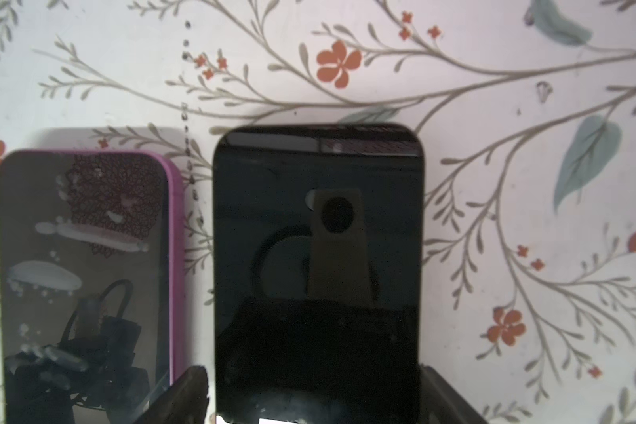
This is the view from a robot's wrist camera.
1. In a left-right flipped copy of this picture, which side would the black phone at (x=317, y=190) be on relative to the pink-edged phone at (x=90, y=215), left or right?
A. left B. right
A. left
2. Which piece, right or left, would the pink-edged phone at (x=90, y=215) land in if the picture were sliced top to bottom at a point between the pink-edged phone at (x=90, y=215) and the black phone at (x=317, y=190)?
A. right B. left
B. left
